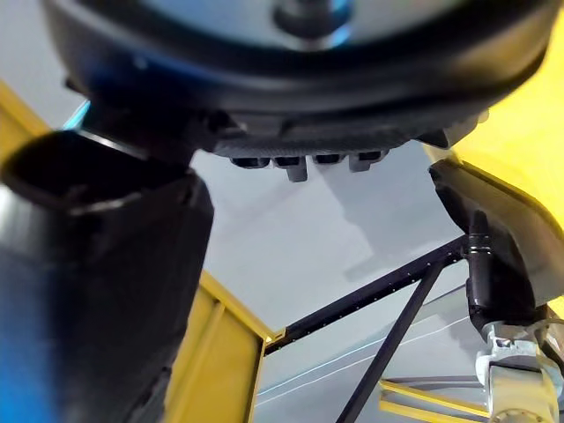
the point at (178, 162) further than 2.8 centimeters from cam Yes
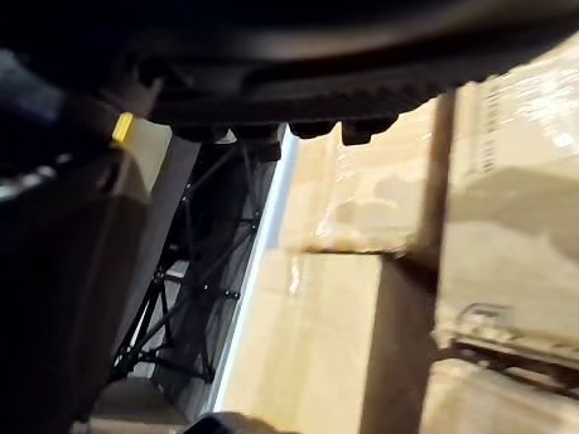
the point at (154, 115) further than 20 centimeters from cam No
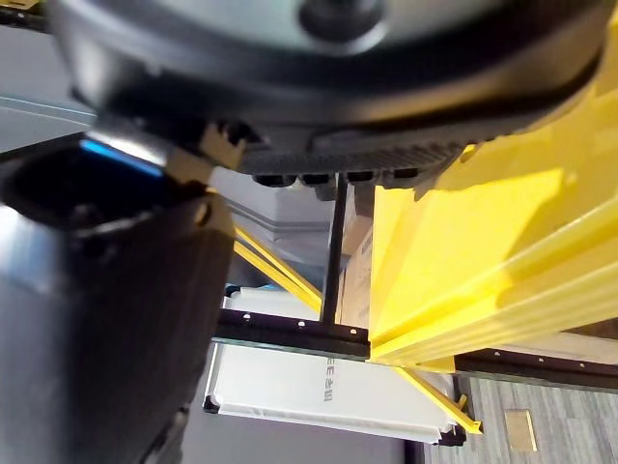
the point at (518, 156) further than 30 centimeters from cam No
